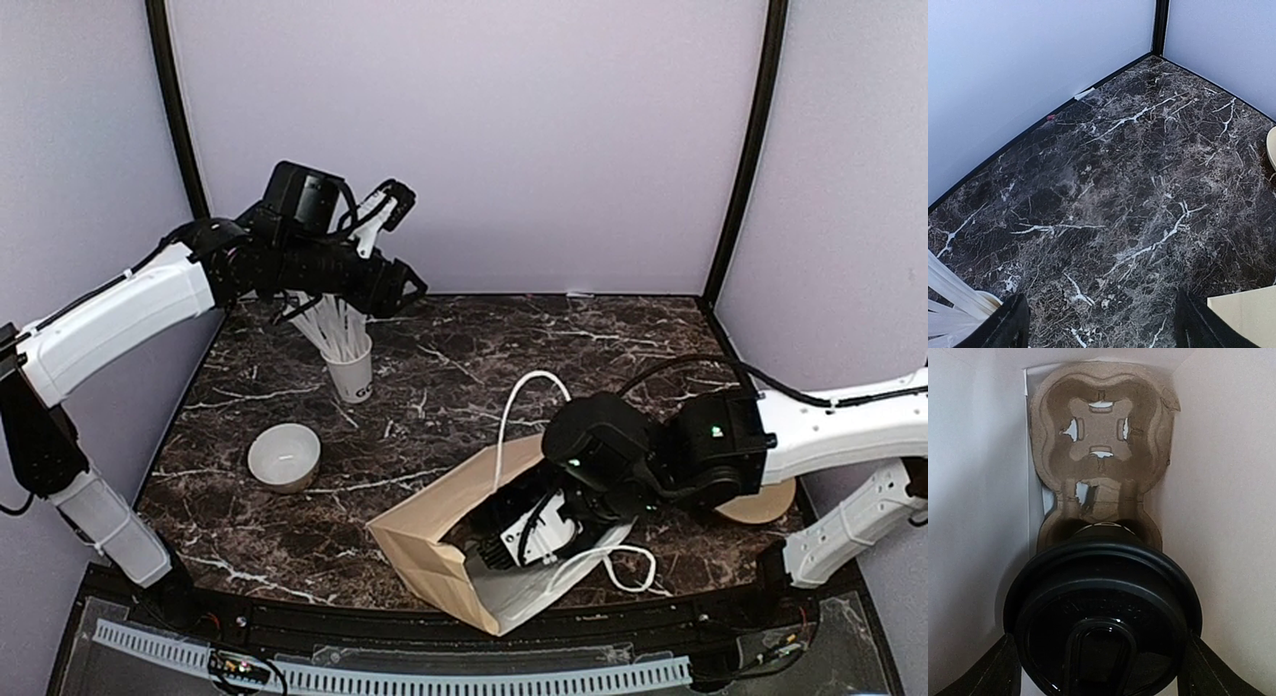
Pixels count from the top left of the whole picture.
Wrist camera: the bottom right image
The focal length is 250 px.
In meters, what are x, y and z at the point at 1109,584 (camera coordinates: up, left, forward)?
(-0.020, -0.002, 0.077)

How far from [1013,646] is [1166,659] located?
6.1 cm

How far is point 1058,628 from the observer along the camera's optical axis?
81 millimetres

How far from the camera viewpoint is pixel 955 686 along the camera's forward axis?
0.053 metres

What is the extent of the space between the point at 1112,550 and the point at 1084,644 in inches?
1.39

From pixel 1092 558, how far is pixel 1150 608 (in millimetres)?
27

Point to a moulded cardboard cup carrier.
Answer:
[1102, 442]

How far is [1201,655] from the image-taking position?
0.073 metres

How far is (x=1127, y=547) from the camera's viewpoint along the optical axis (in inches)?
3.50

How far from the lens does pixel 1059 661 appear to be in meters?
0.083

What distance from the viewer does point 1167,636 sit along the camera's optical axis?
8.0 cm

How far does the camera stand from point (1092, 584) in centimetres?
7.7

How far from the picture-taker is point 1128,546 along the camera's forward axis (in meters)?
0.089

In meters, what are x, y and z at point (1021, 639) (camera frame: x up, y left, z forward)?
(-0.043, 0.030, 0.081)

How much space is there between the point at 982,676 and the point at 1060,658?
31mm

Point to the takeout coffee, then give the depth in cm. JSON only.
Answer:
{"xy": [1102, 595], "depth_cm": 7.8}
